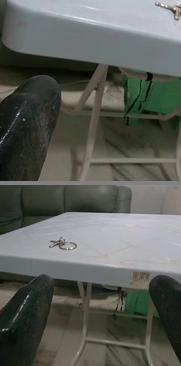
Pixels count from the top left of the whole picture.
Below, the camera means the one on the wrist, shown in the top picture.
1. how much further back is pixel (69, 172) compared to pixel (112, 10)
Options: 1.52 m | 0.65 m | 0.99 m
0.65 m
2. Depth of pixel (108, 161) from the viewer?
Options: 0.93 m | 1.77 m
0.93 m
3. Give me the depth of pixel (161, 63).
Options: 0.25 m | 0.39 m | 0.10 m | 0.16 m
0.25 m
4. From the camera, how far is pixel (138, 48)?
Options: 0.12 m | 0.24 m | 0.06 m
0.24 m
